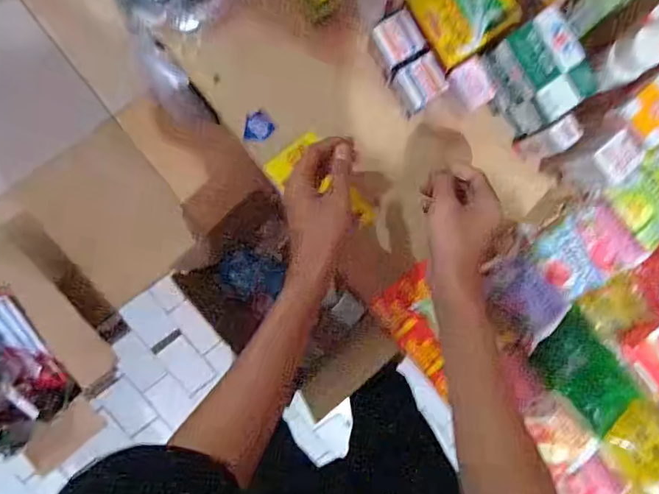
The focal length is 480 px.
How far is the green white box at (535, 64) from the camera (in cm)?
48.1
